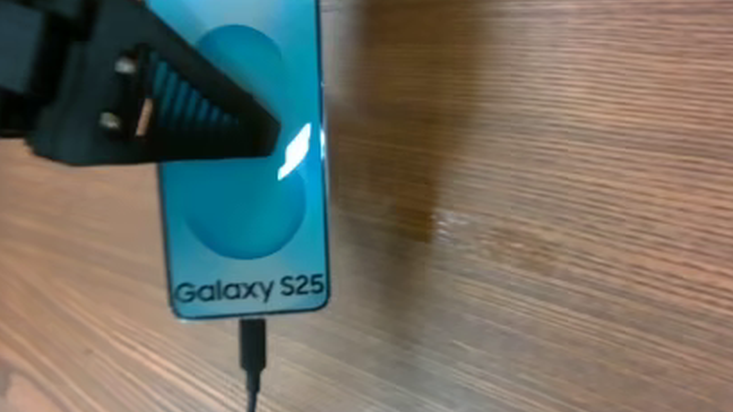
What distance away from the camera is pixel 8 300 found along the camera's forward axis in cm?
52.8

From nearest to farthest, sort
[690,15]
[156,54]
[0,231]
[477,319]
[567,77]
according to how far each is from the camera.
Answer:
[156,54] → [690,15] → [567,77] → [477,319] → [0,231]

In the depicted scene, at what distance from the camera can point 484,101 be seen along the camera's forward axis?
266 mm

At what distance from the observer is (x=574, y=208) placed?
24.4 centimetres

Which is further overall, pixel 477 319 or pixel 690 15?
pixel 477 319

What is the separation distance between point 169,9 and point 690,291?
0.215 metres

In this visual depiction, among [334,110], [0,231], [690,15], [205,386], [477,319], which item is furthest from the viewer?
[0,231]

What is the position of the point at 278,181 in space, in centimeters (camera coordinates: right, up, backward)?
(-3.4, 0.9, -22.1)

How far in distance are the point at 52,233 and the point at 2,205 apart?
0.306ft

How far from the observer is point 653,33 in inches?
8.99

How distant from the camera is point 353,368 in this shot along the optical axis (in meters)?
0.307

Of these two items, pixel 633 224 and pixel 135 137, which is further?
pixel 633 224

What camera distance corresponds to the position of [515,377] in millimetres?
258

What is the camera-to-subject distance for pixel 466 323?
10.66 inches

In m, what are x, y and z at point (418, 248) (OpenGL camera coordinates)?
(0.025, -0.021, -0.285)

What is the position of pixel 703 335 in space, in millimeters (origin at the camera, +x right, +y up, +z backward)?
(125, -48, -219)

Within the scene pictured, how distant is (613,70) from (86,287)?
402 mm

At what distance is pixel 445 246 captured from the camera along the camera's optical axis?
277mm

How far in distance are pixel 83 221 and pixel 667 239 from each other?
40.7 centimetres

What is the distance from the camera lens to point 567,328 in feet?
0.807

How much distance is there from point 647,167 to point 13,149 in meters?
0.513

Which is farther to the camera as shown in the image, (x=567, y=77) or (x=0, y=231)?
(x=0, y=231)

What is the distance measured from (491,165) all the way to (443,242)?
0.042 m
